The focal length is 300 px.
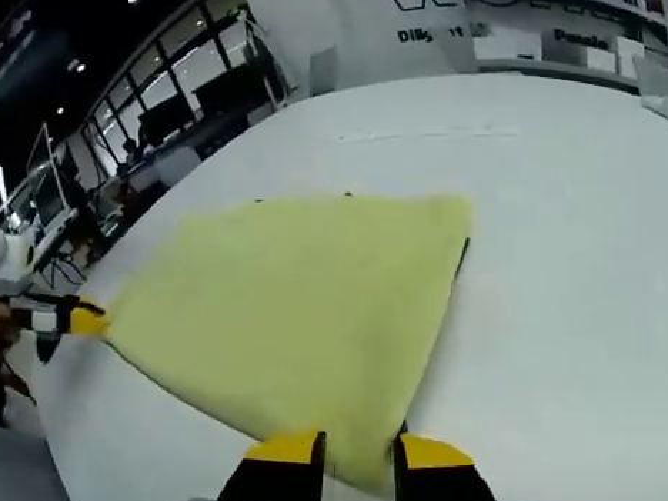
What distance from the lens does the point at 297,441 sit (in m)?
0.087

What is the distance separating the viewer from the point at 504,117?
38.6 centimetres

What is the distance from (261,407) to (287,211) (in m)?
0.202

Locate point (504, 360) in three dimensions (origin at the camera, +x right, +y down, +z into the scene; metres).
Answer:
(0.086, 0.053, 0.126)

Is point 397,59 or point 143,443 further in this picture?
point 397,59

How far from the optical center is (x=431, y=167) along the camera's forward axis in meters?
0.304

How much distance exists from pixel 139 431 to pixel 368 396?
0.178 m

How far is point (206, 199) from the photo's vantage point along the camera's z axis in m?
0.481

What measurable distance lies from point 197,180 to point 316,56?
1.926 meters

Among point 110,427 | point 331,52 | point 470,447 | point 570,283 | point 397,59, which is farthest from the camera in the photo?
point 397,59

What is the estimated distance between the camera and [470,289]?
0.169 m

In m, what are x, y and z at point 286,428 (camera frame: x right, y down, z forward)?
(-0.025, 0.086, 0.128)

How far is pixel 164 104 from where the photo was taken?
7.712 feet

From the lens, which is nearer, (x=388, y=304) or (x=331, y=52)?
(x=388, y=304)

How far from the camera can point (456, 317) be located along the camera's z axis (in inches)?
6.14

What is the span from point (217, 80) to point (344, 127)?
3289 mm

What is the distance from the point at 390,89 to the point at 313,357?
0.822 meters

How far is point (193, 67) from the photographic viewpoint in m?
3.202

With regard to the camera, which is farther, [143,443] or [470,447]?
[143,443]

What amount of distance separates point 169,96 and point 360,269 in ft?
15.812

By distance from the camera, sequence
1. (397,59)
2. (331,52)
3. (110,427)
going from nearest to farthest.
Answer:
(110,427) → (331,52) → (397,59)

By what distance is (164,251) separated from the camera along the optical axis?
1.170ft

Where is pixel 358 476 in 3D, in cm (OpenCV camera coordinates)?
(1.0, 9.7, 10.4)
